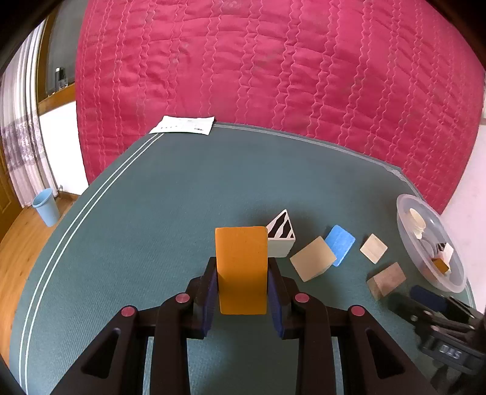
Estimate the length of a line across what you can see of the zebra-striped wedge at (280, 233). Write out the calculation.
Physical size ≈ 4.3 cm
Endpoints: (279, 213), (282, 257)
Size in the image = √((282 − 279)² + (257 − 213)²) = 44 px
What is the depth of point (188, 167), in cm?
28.0
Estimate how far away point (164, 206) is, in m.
0.211
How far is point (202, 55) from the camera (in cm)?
34.4
